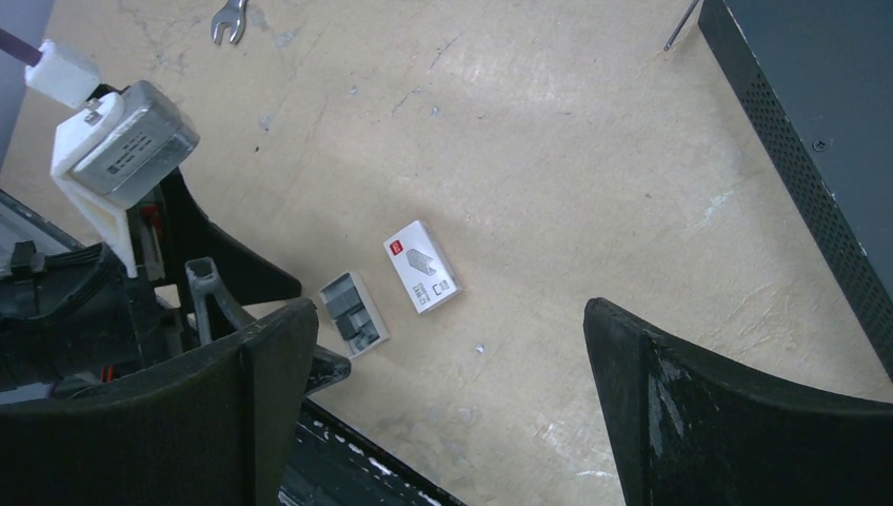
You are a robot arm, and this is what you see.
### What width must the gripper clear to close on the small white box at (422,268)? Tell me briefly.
32 mm, roughly.

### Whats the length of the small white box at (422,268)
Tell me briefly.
It measures roughly 55 mm.

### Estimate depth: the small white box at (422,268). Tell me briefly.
298 mm or so.

